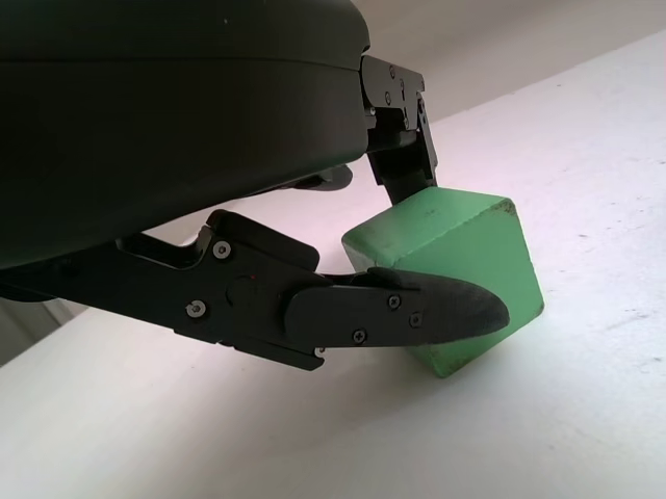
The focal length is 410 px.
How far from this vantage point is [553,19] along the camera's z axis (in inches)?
16.79

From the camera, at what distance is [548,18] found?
427mm
